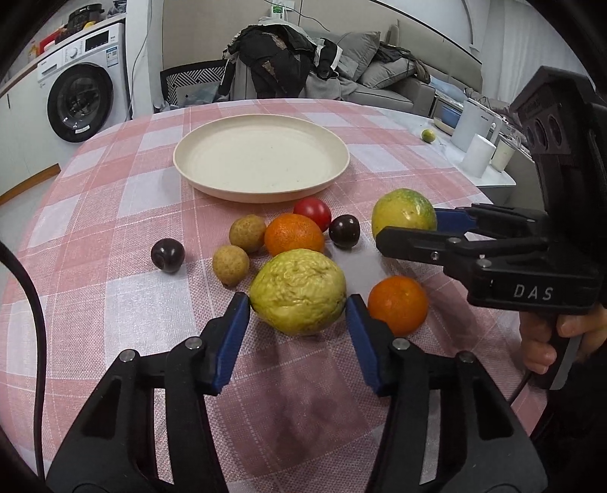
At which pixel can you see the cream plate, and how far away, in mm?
[262, 159], 296 mm

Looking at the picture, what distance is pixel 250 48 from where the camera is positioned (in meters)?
0.919

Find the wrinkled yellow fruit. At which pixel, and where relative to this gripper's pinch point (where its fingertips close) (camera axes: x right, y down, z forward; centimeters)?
(299,290), offset (0.1, -0.7, -1.1)

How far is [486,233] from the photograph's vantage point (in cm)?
15.4

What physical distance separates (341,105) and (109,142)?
22.56 inches

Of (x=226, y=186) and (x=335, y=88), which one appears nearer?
(x=226, y=186)

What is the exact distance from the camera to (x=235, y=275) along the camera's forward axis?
161 mm

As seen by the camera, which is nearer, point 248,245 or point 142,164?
point 248,245

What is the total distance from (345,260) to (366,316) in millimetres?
109

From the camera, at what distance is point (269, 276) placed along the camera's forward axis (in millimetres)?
128

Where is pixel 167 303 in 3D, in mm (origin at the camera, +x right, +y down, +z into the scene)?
(-101, 51, 156)

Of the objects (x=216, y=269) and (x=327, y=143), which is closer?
(x=216, y=269)

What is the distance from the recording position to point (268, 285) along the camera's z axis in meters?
0.125

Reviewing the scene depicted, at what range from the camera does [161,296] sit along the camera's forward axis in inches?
6.24

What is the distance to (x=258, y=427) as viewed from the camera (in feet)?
0.351

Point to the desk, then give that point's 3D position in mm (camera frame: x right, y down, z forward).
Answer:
(114, 212), at (-215, -30, 209)

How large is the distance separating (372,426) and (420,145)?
0.521m

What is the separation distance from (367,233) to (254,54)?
121.5 cm

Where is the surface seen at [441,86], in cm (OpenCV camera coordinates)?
(147.1, -155.8, 166.6)

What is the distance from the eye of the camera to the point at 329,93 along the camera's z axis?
123.6 centimetres
